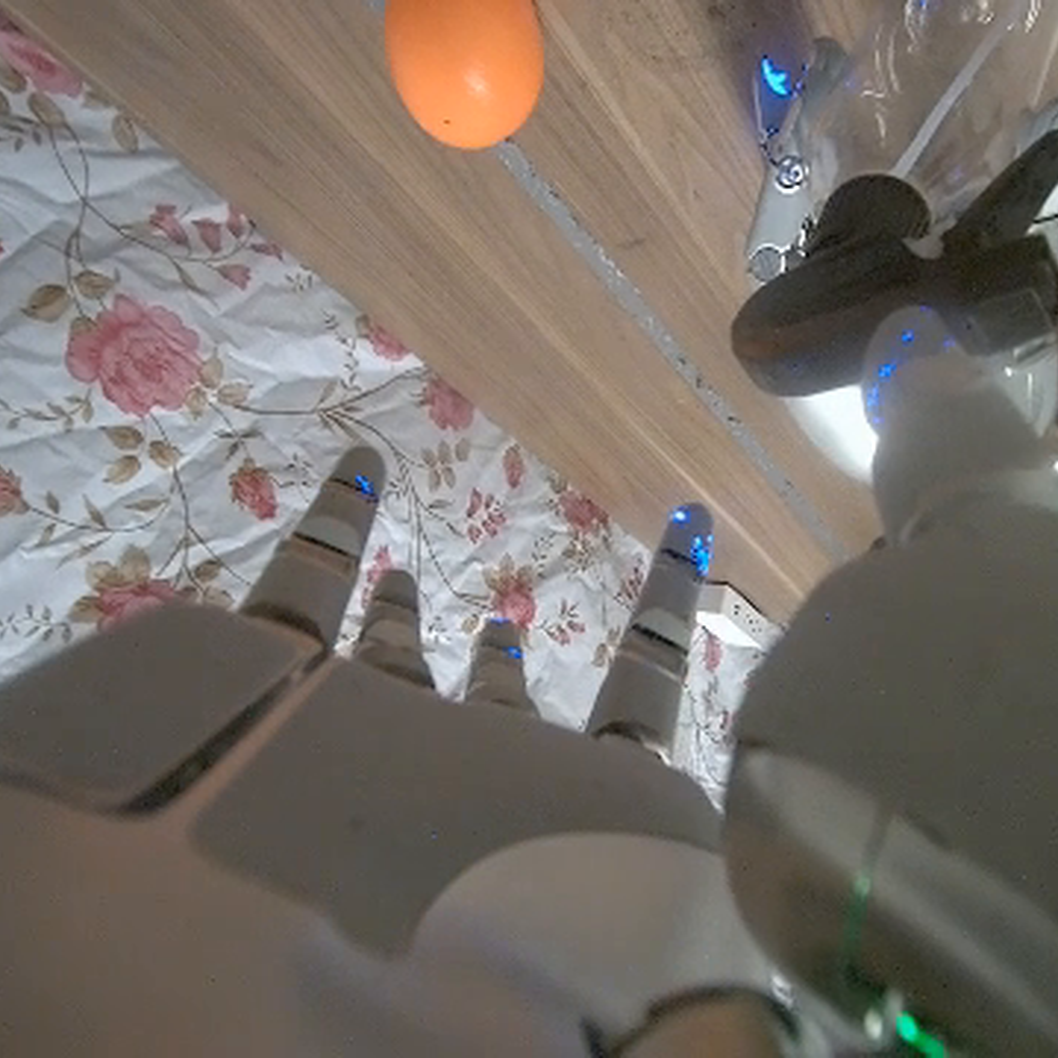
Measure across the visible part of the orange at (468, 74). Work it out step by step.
Actual span: about 6.8 cm
Edges: (392, 74), (542, 74)
Apparent span = 542 - 392 = 150 px
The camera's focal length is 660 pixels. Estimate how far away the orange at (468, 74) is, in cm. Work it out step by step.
Depth = focal length * actual span / apparent span = 660 * 6.8 / 150 = 29.9 cm
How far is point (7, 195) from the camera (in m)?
0.427
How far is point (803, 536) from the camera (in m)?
0.740
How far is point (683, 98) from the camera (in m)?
0.339
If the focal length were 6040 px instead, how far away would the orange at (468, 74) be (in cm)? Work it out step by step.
Depth = focal length * actual span / apparent span = 6040 * 6.8 / 150 = 273.8 cm
